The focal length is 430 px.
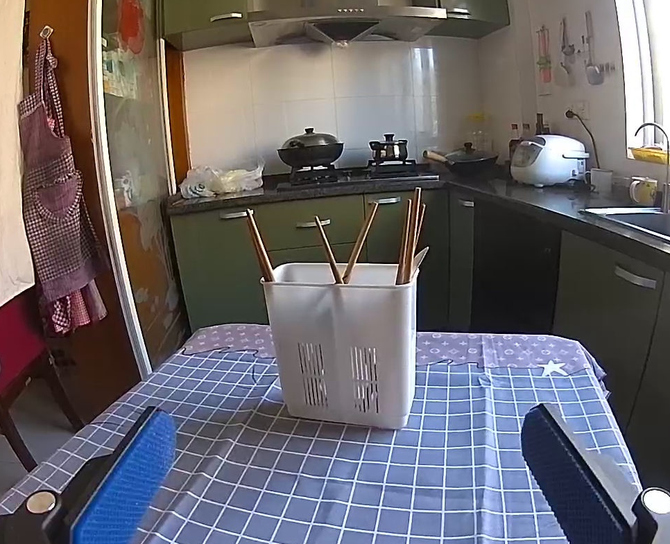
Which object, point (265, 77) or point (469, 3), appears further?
point (265, 77)

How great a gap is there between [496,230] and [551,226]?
0.37 m

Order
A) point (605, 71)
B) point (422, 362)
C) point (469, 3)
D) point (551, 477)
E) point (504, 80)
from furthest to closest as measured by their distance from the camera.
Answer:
1. point (504, 80)
2. point (469, 3)
3. point (605, 71)
4. point (422, 362)
5. point (551, 477)

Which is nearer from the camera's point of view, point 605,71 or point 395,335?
point 395,335

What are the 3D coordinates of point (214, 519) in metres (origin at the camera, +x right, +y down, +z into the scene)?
(-0.103, 0.207, 0.307)

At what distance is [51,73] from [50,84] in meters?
0.04

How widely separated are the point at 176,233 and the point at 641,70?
2.11 m

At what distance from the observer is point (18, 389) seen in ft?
3.71

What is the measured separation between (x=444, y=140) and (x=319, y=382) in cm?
222.7

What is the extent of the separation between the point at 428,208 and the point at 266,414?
1.61 m

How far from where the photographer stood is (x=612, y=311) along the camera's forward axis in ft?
2.79

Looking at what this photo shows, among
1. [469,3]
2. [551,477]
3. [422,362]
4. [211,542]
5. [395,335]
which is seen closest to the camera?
[551,477]

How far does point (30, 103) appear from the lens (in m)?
1.08

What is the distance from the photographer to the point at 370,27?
6.229 ft

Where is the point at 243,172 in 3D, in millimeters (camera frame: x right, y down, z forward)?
(-451, -493, 2035)

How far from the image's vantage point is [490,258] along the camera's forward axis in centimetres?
155.6

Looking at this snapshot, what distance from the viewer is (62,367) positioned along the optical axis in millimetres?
1462

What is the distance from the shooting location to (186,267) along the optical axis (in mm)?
1888

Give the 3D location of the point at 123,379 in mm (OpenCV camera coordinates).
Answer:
(-791, 390, 1416)

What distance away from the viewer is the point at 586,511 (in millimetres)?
67

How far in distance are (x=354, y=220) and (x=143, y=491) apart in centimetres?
184.2

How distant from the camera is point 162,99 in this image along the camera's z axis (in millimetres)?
1828
